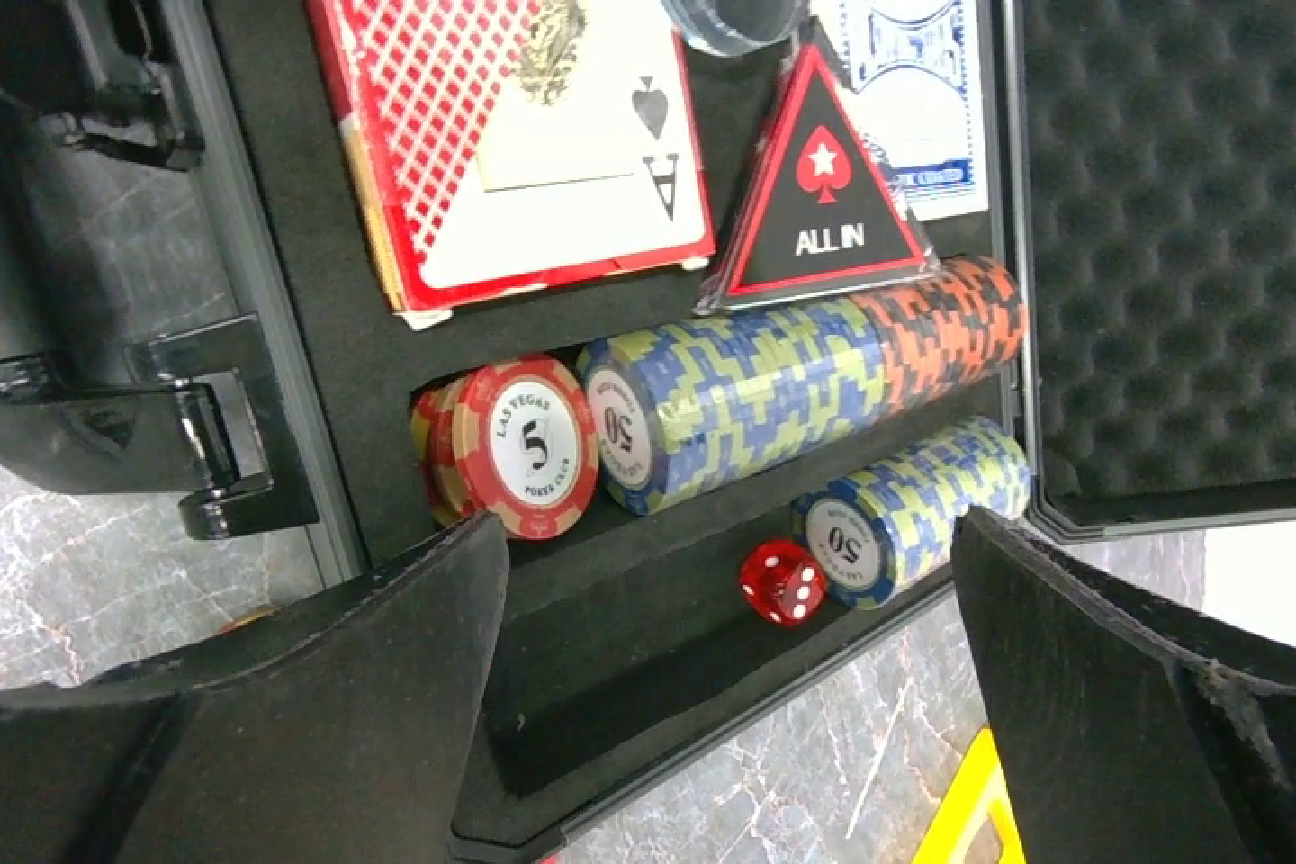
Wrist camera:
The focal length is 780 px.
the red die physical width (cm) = 2.4
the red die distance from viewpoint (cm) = 21.4
